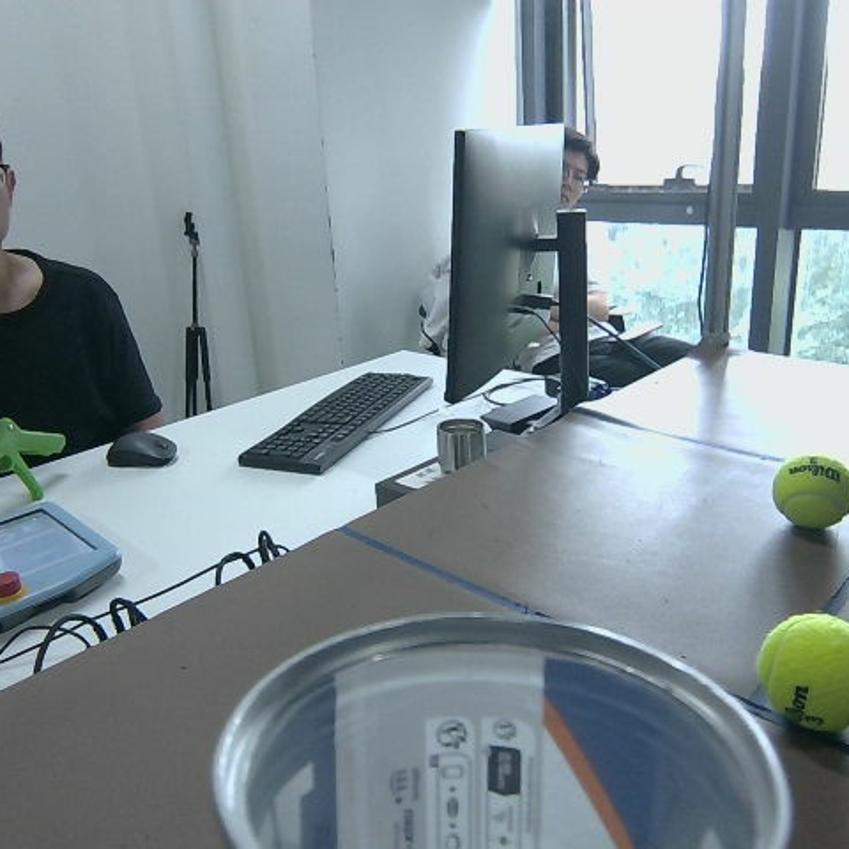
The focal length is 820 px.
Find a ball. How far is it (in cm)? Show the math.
Pixel: (819, 667)
Edge pixels: (820, 614), (820, 729)
Size in pixels = 729 - 614 = 115 px
Actual size: about 6.5 cm
Distance from the camera = focal length * actual size / size in pixels = 820 * 6.5 / 115 = 46.3 cm
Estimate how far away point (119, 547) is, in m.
0.964
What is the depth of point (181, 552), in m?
0.944
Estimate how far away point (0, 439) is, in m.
1.061
